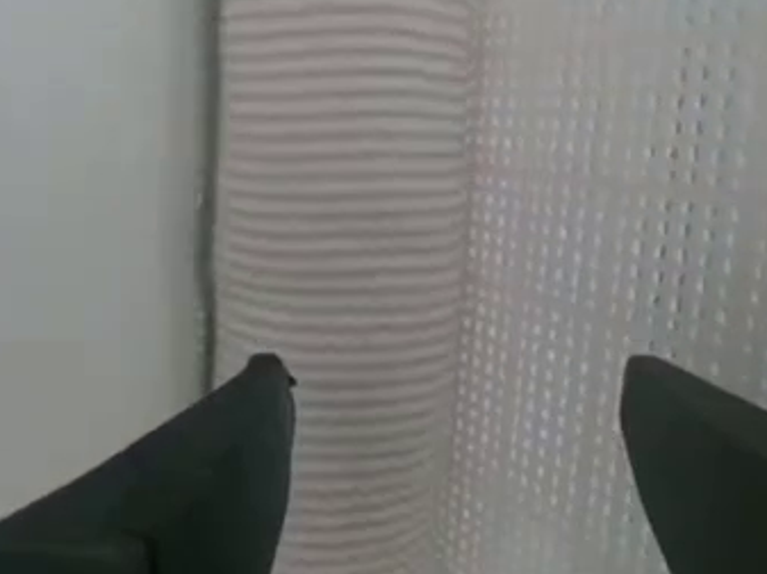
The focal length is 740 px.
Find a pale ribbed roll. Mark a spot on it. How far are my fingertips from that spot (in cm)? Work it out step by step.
Where the fingertips would meet: at (446, 402), depth ≈ 10.9 cm
Pale ribbed roll: at (344, 208), depth ≈ 12.9 cm
Ahead = object depth − fingertip depth = 12.9 − 10.9 = 2.0 cm
Right of the fingertips ≈ -1.6 cm
Down from the fingertips ≈ -3.0 cm
Straight-line distance = √(ahead² + right² + down²) = √(2.0² + (-1.6)² + (-3.0)²) = 3.9 cm
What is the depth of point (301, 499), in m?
0.14
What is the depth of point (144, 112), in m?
0.14
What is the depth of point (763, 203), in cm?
10.5
